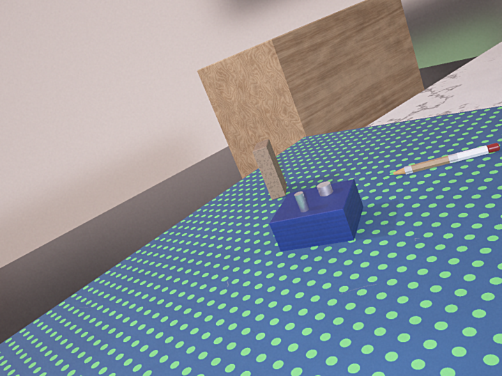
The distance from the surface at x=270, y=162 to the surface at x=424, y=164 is 15.7 centimeters.
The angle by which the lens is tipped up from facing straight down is 73 deg.
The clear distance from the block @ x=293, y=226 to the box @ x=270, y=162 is 7.4 centimeters.
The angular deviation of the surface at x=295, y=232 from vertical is 0 deg.
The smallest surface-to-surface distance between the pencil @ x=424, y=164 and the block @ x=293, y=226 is 5.6 centimeters.
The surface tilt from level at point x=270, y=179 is 90 deg.
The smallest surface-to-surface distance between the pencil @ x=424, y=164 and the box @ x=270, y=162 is 11.8 centimeters.
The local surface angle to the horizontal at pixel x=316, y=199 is 1 deg.
